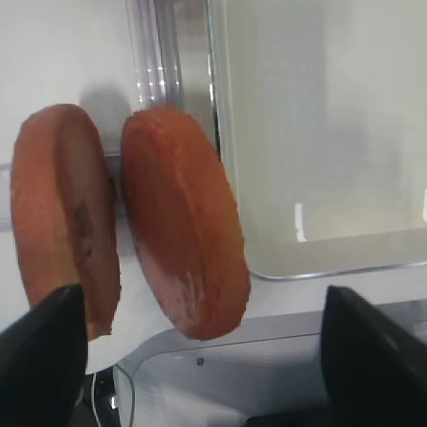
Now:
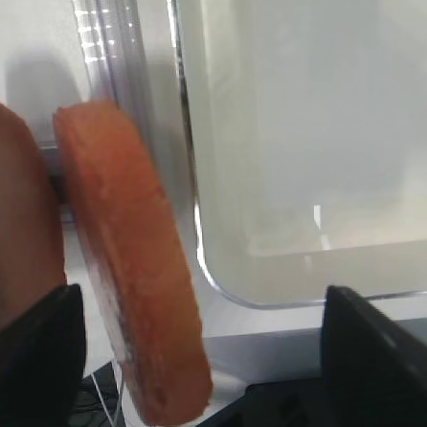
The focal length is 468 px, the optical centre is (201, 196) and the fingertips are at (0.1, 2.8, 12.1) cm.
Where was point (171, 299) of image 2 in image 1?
[225, 218]
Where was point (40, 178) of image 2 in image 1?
[105, 174]
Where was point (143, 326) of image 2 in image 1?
[206, 234]
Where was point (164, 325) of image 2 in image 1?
[219, 235]
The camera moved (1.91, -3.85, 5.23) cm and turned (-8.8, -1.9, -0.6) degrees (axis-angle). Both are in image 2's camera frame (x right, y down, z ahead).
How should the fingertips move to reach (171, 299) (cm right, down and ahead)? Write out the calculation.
Same point in image 1: (225, 218)
Lens distortion: small
Corrected for the turn = (225, 218) rotated by (8.8, 1.9, 0.6) degrees = (241, 146)
Parallax in y = 146 - 299 = -153 px
Pixels from centre = 146 - 196 = -50 px
Depth = (focal length * move down - pixels from centre * move ahead) / parallax = (468 * (-3.85) - (-50) * 5.23) / (-153) = (-1801.8 - (-261.5)) / (-153) = -1540.3 / (-153) = 10.1 cm
Right of the camera = (x - centre x) * depth / focal length = (171 - 201) * 10.1 / 468 = -0.6 cm
Down from the camera = (y - centre y) * depth / focal length = (299 - 196) * 10.1 / 468 = 2.2 cm
Offset = (right, down, depth) - fingertips = (-0.6, 2.2, 10.1) - (0.1, 2.8, 12.1) = (-0.7, -0.6, -2.0) cm
If I closed now, would that point be between the fingertips? maybe
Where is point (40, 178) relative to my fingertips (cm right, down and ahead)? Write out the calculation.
Same point in image 1: (105, 174)
Lens distortion: small
Corrected for the turn = (105, 174) rotated by (8.8, 1.9, 0.6) degrees = (120, 100)
Parallax in x = 120 - 40 = 80 px
Pixels from centre = 120 - 201 = -81 px
Depth = (focal length * move right - pixels from centre * move ahead) / parallax = (468 * 1.91 - (-81) * 5.23) / 80 = (893.88 - (-423.63)) / 80 = 1317.51 / 80 = 16.5 cm
Right of the camera = (x - centre x) * depth / focal length = (40 - 201) * 16.5 / 468 = -5.7 cm
Down from the camera = (y - centre y) * depth / focal length = (178 - 196) * 16.5 / 468 = -0.6 cm
Offset = (right, down, depth) - fingertips = (-5.7, -0.6, 16.5) - (0.1, 2.8, 12.1) = (-5.8, -3.4, 4.4) cm
If I closed now, would that point be between the fingertips? no
